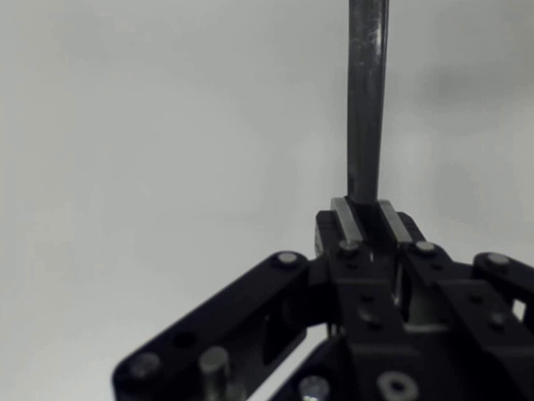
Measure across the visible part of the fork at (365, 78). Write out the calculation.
Physical span: about 1.3 cm
Edge pixels: (348, 78), (384, 78)
Span in pixels = 384 - 348 = 36 px
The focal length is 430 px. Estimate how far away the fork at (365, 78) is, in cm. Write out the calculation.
Depth = focal length * physical span / span in pixels = 430 * 1.3 / 36 = 15.5 cm
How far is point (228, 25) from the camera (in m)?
0.24
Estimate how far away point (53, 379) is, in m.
0.30
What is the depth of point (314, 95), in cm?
22.4
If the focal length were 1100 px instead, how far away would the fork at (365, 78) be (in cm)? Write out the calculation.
Depth = focal length * physical span / span in pixels = 1100 * 1.3 / 36 = 39.7 cm
